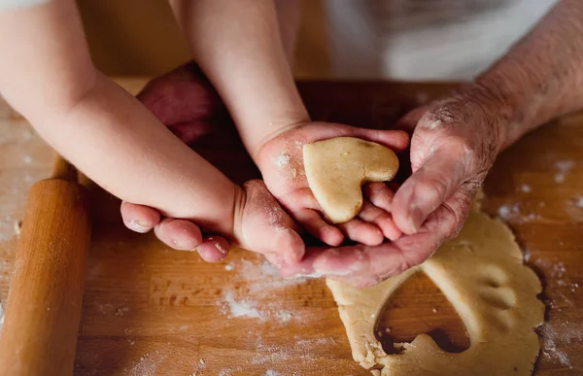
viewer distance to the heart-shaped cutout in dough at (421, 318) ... 574 millimeters
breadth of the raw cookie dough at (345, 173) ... 59 millimeters
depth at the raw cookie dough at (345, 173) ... 547 millimeters
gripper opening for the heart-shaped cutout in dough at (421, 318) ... 60 millimeters
